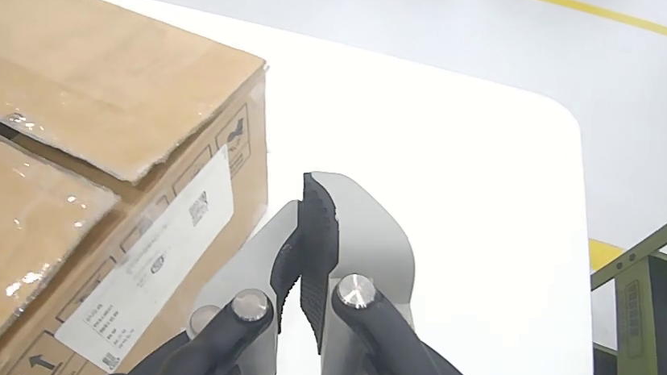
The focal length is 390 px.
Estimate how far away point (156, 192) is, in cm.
18.8
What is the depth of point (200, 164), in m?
0.212
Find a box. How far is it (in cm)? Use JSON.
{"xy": [55, 168], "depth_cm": 17.8}
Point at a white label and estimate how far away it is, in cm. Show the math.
Location: (116, 314)
Edges: (81, 355), (230, 181)
Span in pixels = sqrt((230 - 81)**2 + (355 - 181)**2) = 229 px
Real span ~ 12.6 cm
Distance = focal length * real span / span in pixels = 390 * 12.6 / 229 = 21.5 cm
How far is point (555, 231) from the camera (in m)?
0.362
